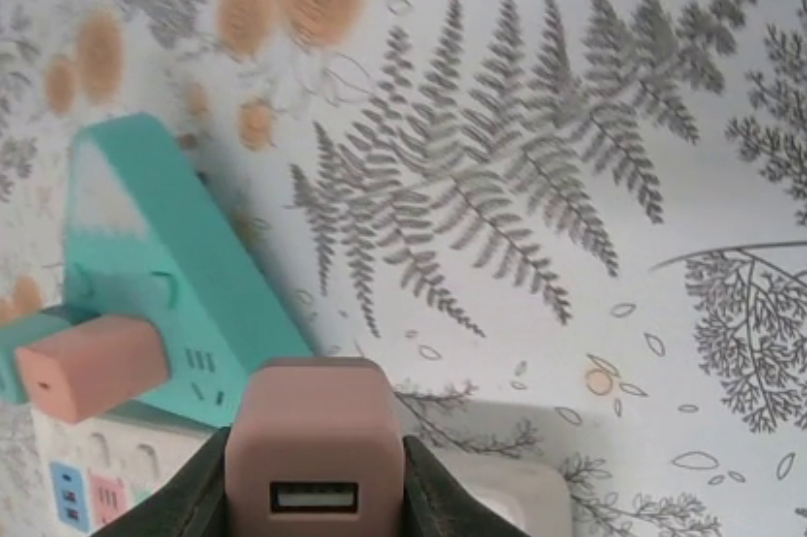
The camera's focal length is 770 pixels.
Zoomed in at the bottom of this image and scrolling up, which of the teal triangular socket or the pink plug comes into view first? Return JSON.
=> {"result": "the pink plug"}
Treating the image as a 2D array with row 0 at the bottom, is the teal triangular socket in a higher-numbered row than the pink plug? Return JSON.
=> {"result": "yes"}
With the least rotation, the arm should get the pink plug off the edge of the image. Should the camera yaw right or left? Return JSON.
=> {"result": "right"}
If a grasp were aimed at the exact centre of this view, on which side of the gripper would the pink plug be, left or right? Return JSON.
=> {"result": "left"}
